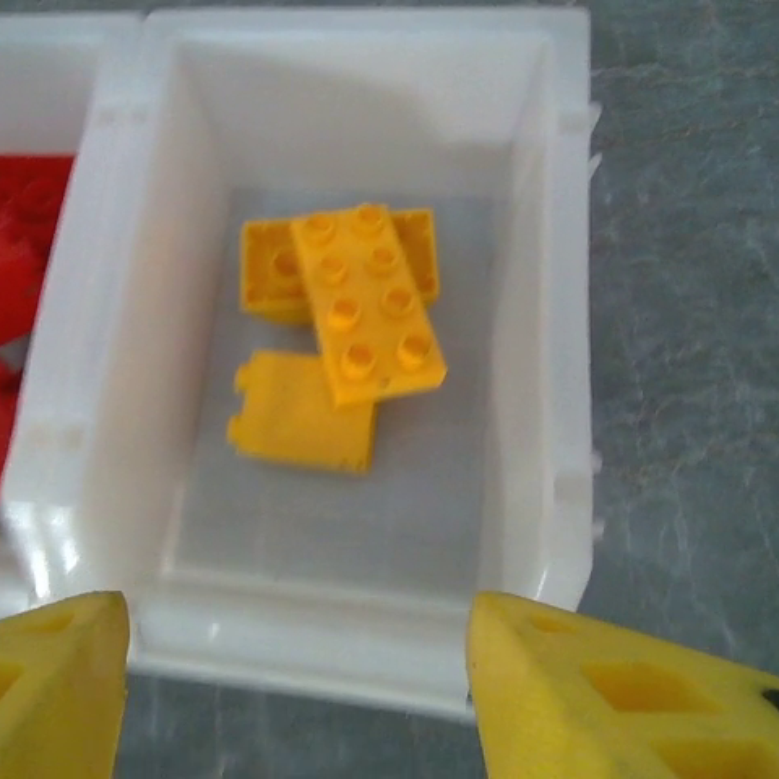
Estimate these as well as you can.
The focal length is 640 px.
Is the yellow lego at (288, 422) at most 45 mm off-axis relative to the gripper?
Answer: yes
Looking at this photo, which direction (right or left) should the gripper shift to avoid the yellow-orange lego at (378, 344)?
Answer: left
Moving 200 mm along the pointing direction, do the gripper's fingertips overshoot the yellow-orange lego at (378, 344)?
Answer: yes
